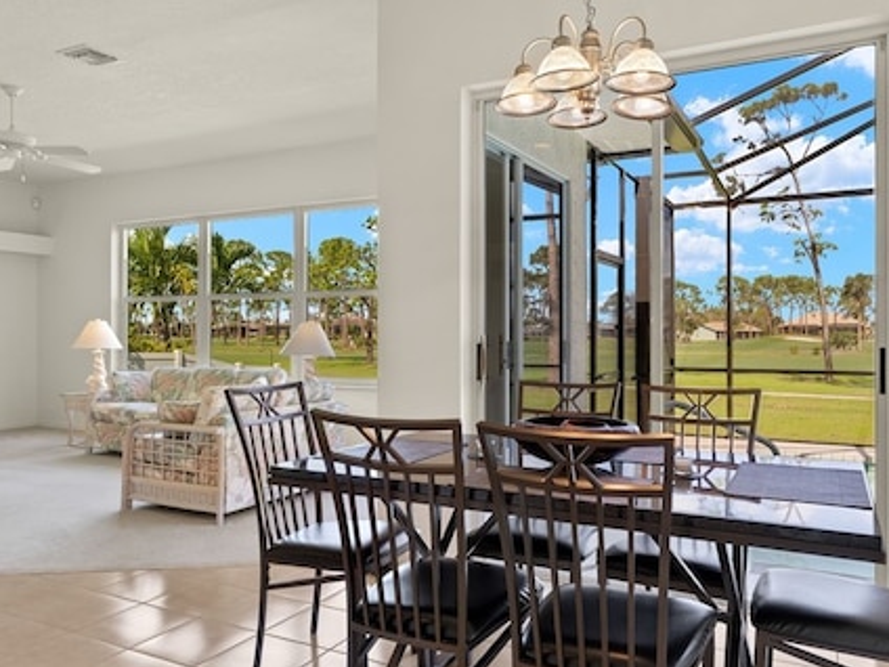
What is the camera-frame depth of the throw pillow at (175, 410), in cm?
487.9
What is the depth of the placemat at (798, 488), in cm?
197.9
